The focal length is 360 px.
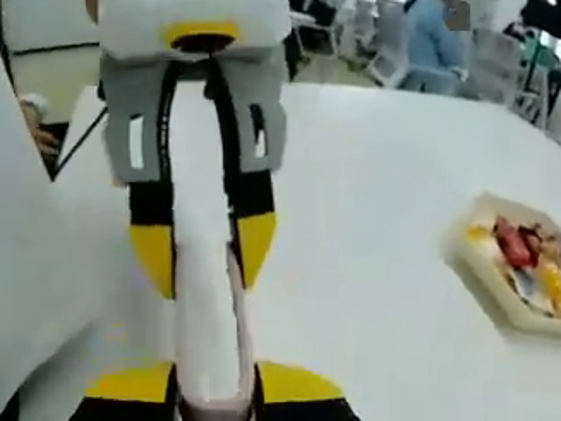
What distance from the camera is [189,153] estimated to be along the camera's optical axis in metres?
0.420

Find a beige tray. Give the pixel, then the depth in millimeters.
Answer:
(481, 275), 304 millimeters

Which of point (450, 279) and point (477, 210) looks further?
point (477, 210)

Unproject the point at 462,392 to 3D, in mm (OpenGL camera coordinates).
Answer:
(138, -131, -218)

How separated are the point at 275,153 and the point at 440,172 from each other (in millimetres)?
399

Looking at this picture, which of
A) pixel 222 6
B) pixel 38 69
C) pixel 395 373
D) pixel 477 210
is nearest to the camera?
pixel 222 6

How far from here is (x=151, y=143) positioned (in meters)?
0.161

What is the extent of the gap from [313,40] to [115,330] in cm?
249.5

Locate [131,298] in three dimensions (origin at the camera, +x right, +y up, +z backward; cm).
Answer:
(-10.5, -6.4, -23.9)

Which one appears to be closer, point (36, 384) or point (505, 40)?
point (36, 384)

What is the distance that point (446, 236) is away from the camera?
370 millimetres

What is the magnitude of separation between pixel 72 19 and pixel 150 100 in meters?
4.535

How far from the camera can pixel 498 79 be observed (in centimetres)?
206.5

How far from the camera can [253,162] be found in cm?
17.5

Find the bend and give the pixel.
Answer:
(217, 408)

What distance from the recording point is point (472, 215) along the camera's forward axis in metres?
0.372

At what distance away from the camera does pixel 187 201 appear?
1.121 ft

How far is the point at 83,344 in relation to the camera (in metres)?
0.200
